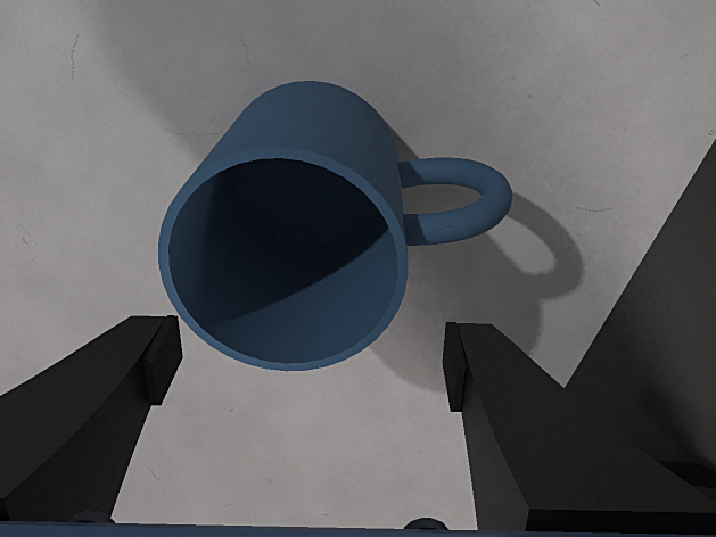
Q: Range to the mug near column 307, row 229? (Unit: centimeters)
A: 27.6 cm
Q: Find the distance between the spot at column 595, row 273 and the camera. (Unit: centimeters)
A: 28.6 cm
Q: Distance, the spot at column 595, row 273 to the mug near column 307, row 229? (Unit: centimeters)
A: 13.0 cm
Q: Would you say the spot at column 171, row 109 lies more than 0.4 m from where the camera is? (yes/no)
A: no
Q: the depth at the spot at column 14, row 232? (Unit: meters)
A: 0.285 m
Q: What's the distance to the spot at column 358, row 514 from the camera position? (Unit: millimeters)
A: 357 mm
